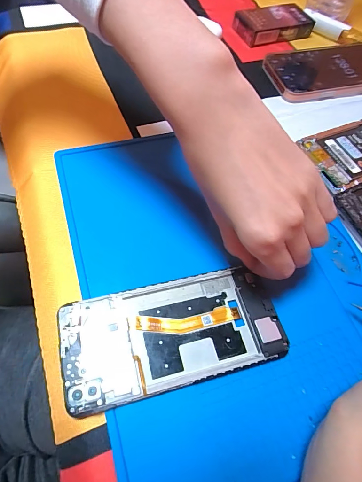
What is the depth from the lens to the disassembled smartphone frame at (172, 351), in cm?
21.4
